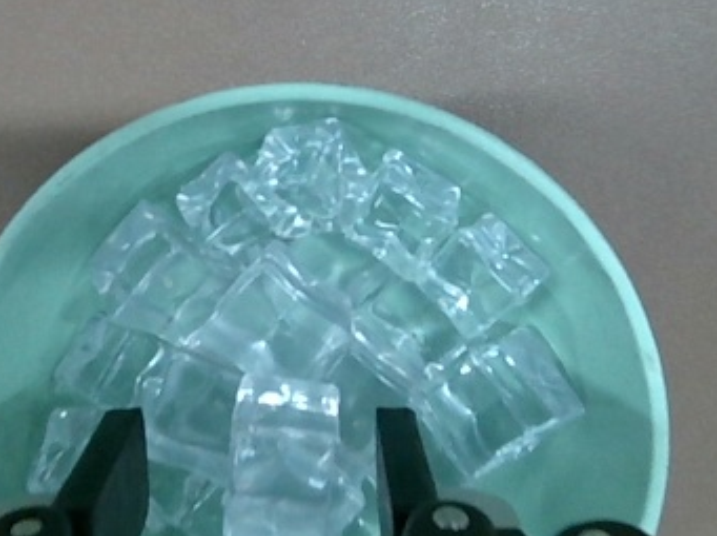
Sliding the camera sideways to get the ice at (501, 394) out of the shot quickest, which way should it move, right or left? left
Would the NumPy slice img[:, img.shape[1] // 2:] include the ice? yes
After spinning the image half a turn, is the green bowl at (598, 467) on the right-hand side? no
